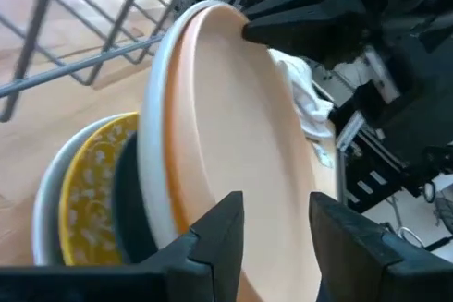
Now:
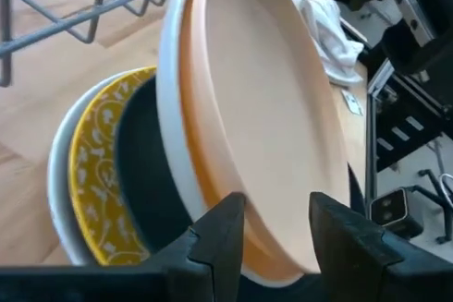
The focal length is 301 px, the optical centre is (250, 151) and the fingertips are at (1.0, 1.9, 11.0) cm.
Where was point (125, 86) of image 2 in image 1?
[118, 128]
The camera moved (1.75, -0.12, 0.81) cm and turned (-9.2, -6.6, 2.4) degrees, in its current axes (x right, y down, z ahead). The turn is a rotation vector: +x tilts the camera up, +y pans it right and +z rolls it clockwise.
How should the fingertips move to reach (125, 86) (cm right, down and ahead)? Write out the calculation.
In image 1: (118, 128)
Lens distortion: small
Without the rotation = (118, 128) rotated by (9.2, 6.6, -2.4) degrees = (153, 85)
Shift in x = 153 - 125 = 28 px
Pixels from centre = 153 - 250 = -97 px
Depth = (focal length × move right - pixels from centre × move ahead) / shift = (301 × 1.75 - (-97) × 0.81) / 28 = (526.75 - (-78.57)) / 28 = 605.32 / 28 = 21.6 cm
Right of the camera = (x - centre x) × depth / focal length = (125 - 250) × 21.6 / 301 = -9.0 cm
Down from the camera = (y - centre y) × depth / focal length = (86 - 151) × 21.6 / 301 = -4.7 cm
From the fingertips = (right, down, depth) - fingertips = (-9.0, -4.7, 21.6) - (1.0, 1.9, 11.0) = (-10.0, -6.6, 10.6) cm
Between the fingers? no
